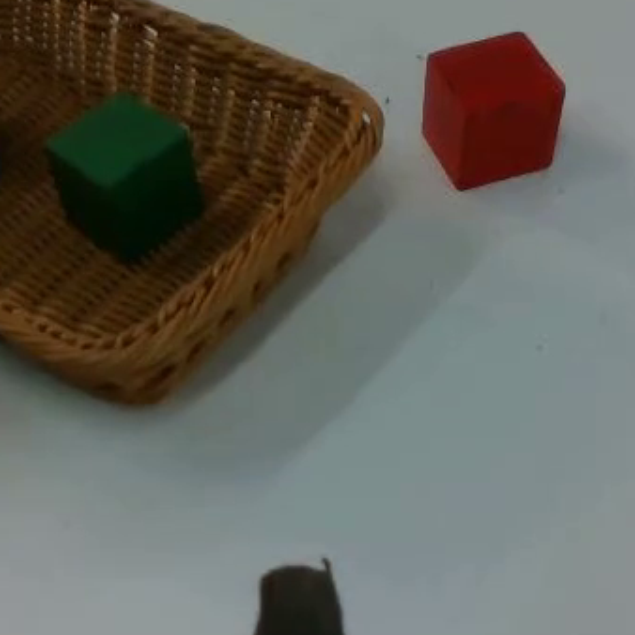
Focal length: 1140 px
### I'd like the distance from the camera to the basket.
46.1 cm

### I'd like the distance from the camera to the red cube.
52.3 cm

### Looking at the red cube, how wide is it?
7.3 cm

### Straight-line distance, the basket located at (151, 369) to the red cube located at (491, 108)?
20.2 cm

